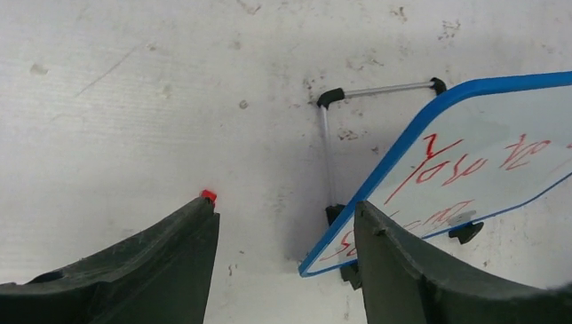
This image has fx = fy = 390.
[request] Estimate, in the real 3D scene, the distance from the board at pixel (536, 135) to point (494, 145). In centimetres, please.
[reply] 3.7 cm
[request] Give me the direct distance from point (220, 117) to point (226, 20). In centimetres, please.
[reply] 7.5 cm
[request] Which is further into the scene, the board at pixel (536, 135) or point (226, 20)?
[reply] Point (226, 20)
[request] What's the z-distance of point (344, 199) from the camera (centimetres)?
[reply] 34.9 cm
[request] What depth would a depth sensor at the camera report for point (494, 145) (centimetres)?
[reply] 21.5 cm
